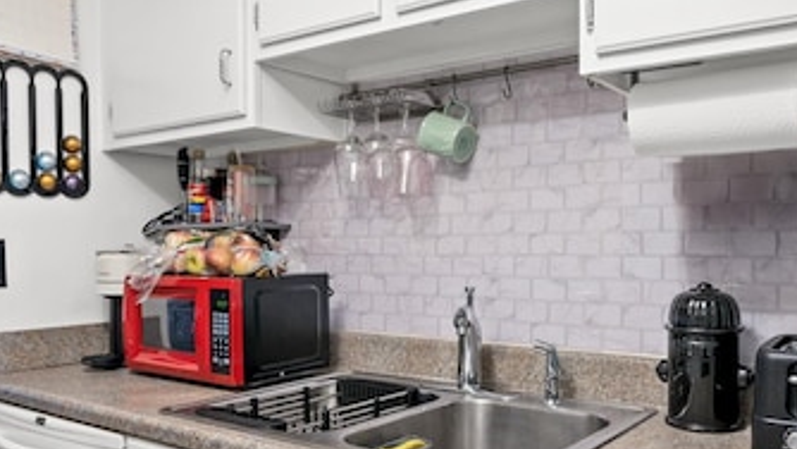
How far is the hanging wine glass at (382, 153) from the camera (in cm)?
190.2
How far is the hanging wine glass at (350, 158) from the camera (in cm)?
197.6
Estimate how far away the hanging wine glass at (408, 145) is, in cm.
187.7
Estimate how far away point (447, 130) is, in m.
1.758
